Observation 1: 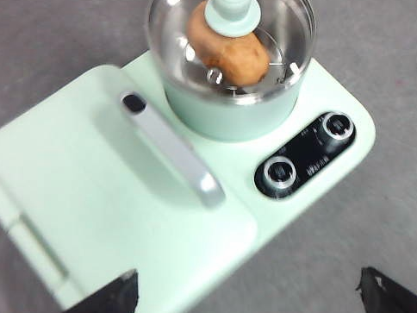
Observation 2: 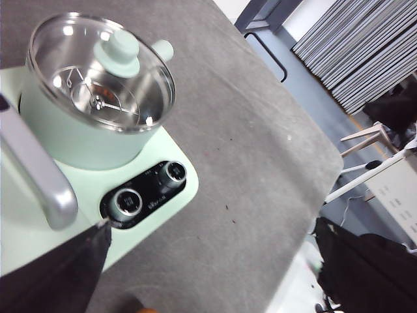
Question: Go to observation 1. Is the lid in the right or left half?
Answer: Right.

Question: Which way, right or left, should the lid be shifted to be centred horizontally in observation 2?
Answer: Right.

